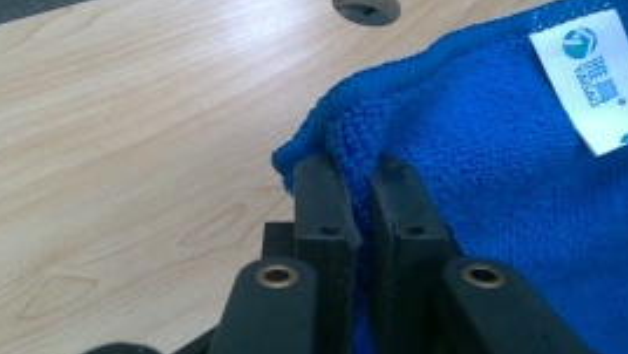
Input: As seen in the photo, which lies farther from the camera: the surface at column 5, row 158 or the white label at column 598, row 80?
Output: the surface at column 5, row 158
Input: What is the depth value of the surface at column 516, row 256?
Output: 4.9 inches
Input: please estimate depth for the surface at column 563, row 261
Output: 5.1 inches
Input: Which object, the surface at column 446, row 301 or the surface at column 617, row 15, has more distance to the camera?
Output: the surface at column 617, row 15
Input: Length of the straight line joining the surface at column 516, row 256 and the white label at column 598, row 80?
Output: 2.0 inches
